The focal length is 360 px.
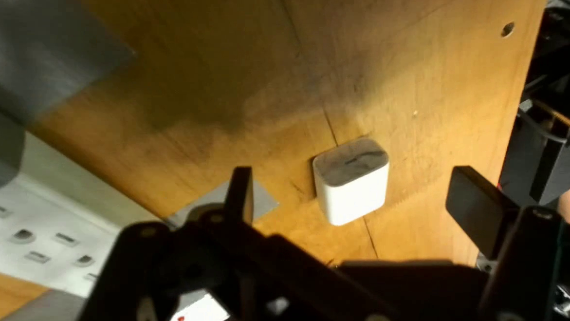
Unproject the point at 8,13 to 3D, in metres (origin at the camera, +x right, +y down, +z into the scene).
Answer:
(-0.081, -0.043, 0.107)

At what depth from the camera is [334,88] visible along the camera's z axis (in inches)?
7.09

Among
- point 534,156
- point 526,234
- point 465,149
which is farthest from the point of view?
point 534,156

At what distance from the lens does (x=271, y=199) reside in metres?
0.22

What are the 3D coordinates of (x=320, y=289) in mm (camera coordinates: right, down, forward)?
(8, 28, 76)

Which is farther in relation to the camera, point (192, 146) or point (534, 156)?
point (534, 156)

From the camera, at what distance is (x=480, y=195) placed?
0.13m

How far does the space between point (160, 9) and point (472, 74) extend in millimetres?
183

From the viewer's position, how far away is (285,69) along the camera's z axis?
6.33 inches

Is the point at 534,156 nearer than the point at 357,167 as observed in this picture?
No

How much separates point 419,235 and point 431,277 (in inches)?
11.76

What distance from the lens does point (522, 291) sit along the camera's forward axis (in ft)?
0.24

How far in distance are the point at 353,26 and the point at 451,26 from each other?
6.1 centimetres

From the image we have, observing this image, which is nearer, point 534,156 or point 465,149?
point 465,149

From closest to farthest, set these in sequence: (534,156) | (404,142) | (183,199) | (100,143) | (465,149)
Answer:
(100,143), (183,199), (404,142), (465,149), (534,156)

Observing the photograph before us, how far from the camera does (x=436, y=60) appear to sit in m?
0.20

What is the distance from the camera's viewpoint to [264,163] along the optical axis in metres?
0.20

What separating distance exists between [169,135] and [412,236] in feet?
0.92

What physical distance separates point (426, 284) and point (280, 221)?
0.16 m

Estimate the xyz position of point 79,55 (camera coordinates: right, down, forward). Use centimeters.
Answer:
(-6.9, -3.6, 12.3)

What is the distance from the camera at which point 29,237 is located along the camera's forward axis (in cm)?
13.3

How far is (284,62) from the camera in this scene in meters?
0.16

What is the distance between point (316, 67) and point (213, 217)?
0.300ft
